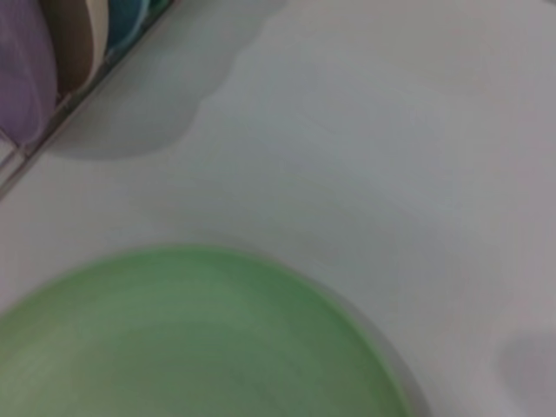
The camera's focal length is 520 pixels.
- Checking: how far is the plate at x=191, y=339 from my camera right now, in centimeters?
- 24.8cm
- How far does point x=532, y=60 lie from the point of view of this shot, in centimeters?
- 31.2cm
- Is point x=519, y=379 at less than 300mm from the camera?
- yes
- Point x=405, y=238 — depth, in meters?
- 0.266m
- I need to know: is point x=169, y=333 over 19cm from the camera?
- yes
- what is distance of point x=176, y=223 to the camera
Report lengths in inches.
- 10.9in
